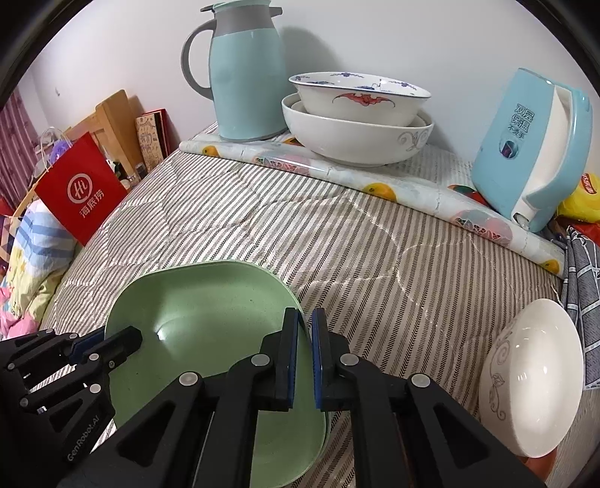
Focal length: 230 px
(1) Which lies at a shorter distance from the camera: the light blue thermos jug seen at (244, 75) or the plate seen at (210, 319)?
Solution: The plate.
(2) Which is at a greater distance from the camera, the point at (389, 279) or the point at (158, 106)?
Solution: The point at (158, 106).
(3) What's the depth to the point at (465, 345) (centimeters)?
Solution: 15 centimetres.
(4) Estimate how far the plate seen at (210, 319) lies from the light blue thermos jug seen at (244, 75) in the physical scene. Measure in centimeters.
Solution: 31 centimetres.
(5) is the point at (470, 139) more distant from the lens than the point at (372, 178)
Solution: Yes.
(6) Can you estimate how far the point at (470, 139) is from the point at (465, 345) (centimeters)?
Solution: 33 centimetres.
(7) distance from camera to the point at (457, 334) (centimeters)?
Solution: 15 centimetres.
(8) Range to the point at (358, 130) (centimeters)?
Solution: 19 centimetres.
